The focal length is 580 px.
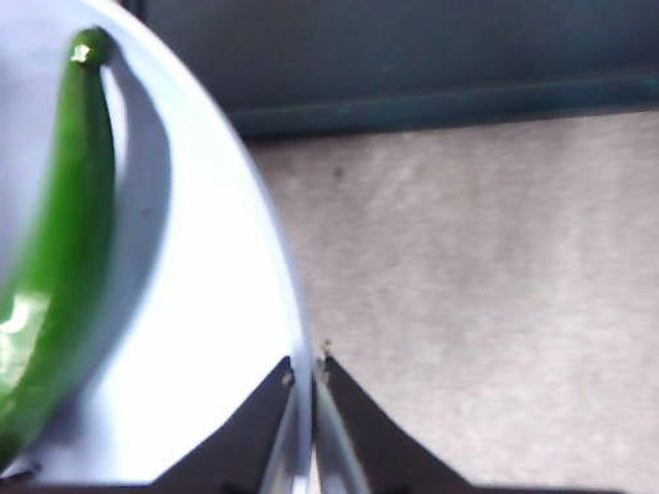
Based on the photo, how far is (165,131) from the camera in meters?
0.146

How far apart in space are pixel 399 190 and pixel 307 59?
0.071 metres

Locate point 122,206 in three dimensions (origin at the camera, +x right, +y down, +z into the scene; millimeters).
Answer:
(-57, -11, 161)

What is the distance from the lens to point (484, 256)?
22.1 cm

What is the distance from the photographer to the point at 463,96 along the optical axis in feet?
0.724

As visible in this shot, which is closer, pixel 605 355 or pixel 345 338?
pixel 605 355

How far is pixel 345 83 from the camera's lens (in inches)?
9.60

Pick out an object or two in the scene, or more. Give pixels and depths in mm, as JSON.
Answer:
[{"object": "black tray", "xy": [399, 25], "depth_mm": 234}, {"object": "pepper", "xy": [51, 273], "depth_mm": 146}]

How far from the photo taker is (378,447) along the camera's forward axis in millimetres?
89

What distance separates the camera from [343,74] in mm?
244

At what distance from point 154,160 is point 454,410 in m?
0.146

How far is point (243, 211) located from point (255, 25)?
0.156 meters

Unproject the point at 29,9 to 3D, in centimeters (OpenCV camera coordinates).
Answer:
(-7.4, -5.9, 14.4)

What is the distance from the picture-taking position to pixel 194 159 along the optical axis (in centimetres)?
14.4

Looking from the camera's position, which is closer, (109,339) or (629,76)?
(109,339)

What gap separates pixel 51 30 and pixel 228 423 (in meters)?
0.112

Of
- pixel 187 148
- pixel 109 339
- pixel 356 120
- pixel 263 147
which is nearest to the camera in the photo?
pixel 187 148

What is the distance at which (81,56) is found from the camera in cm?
14.0
